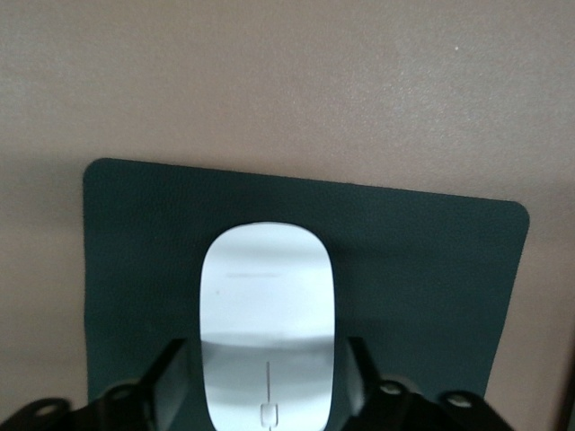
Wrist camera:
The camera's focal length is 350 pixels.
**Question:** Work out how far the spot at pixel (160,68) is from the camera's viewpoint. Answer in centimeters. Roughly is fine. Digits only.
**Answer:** 14

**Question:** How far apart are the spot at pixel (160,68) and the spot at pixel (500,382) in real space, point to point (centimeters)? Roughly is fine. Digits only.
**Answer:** 22

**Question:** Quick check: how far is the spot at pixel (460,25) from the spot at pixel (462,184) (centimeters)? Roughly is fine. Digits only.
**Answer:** 7

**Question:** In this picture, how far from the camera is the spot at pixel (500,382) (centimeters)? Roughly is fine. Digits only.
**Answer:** 18

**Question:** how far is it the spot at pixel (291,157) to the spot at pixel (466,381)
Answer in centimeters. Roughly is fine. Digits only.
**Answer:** 15

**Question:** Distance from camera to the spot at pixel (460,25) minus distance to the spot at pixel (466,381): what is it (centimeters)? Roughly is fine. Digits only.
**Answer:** -4

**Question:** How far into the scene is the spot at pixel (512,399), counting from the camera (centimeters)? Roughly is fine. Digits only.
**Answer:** 18

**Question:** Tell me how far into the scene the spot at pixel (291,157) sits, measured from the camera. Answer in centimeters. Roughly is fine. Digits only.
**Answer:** 15

